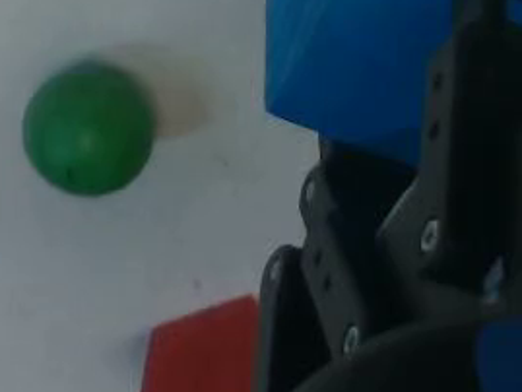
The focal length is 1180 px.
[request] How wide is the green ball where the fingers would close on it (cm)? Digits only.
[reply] 4
